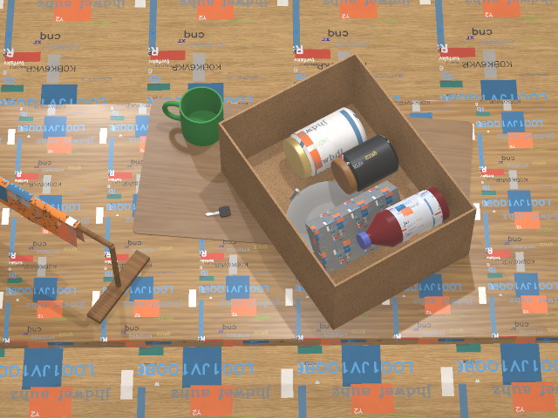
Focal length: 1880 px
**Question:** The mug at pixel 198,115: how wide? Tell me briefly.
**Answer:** About 0.09 m.

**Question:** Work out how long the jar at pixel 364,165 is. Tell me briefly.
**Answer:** That's around 0.12 m.

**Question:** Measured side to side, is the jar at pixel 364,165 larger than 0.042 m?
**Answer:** yes

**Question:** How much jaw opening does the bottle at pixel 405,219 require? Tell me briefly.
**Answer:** 0.07 m wide.

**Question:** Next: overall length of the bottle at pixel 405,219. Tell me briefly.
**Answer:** I'd guess 0.18 m.

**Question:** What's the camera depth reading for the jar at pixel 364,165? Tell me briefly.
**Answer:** I'd estimate 3.49 m.

